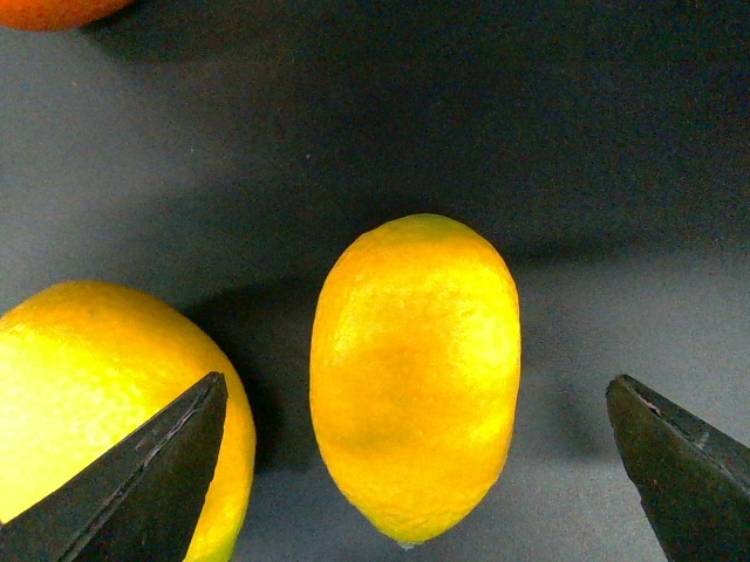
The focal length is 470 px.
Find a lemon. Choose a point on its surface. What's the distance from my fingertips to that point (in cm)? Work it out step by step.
Where the fingertips would meet: pixel (411, 391), depth ≈ 10.0 cm
Lemon: pixel (415, 354), depth ≈ 10.1 cm
Forward = object depth − fingertip depth = 10.1 − 10.0 = 0.1 cm
Right of the fingertips ≈ 0.1 cm
Down from the fingertips ≈ -0.8 cm
Total distance = √(forward² + right² + down²) = √(0.1² + 0.1² + (-0.8)²) = 0.8 cm
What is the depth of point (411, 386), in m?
0.101
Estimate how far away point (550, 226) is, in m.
0.145
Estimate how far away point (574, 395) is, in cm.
14.0
